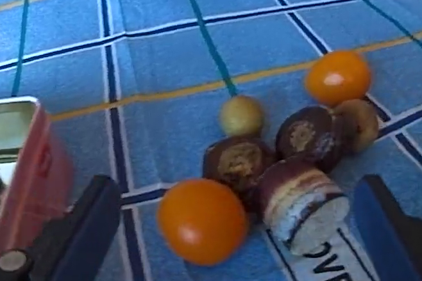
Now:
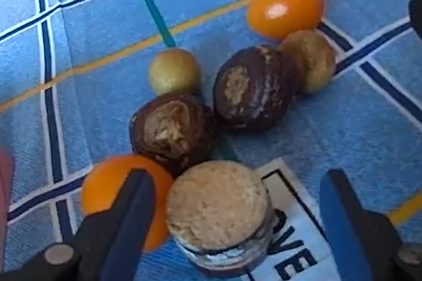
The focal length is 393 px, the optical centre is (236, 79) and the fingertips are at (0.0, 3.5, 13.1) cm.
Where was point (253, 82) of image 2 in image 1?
[317, 135]
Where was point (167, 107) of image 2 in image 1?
[242, 146]
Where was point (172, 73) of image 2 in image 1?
[244, 117]
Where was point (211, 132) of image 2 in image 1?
[276, 172]
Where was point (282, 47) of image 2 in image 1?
[339, 111]
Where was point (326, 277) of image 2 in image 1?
out of view
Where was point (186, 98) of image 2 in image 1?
[257, 142]
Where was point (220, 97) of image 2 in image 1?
[285, 144]
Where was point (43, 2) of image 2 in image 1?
[108, 27]
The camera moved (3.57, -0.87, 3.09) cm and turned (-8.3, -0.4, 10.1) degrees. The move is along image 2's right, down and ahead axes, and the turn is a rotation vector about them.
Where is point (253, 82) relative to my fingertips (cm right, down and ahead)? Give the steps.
Match in image 1: (317, 135)
Lens distortion: small
Corrected for the turn = (317, 135) rotated by (8.3, 0.4, -10.1) degrees = (323, 63)
Parallax in x = 323 - 253 = 70 px
Pixels from centre = 323 - 236 = 87 px
Depth = (focal length * move right - pixels from centre * move ahead) / parallax = (393 * 3.57 - 87 * 3.09) / 70 = (1403.01 - 268.83) / 70 = 1134.18 / 70 = 16.2 cm
Right of the camera = (x - centre x) * depth / focal length = (253 - 236) * 16.2 / 393 = 0.7 cm
Down from the camera = (y - centre y) * depth / focal length = (82 - 79) * 16.2 / 393 = 0.1 cm
From the fingertips = (right, down, depth) - fingertips = (0.7, 0.1, 16.2) - (0.0, 3.5, 13.1) = (0.7, -3.4, 3.1) cm
Is that point where the fingertips would close? no
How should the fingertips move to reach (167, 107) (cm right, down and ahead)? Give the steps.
Match in image 1: (242, 146)
Lens distortion: small
Corrected for the turn = (242, 146) rotated by (8.3, 0.4, -10.1) degrees = (251, 86)
Parallax in x = 251 - 167 = 84 px
Pixels from centre = 251 - 236 = 15 px
Depth = (focal length * move right - pixels from centre * move ahead) / parallax = (393 * 3.57 - 15 * 3.09) / 84 = (1403.01 - 46.35) / 84 = 1356.66 / 84 = 16.2 cm
Right of the camera = (x - centre x) * depth / focal length = (167 - 236) * 16.2 / 393 = -2.8 cm
Down from the camera = (y - centre y) * depth / focal length = (107 - 79) * 16.2 / 393 = 1.2 cm
From the fingertips = (right, down, depth) - fingertips = (-2.8, 1.2, 16.2) - (0.0, 3.5, 13.1) = (-2.8, -2.3, 3.1) cm
Is that point where the fingertips would close? no
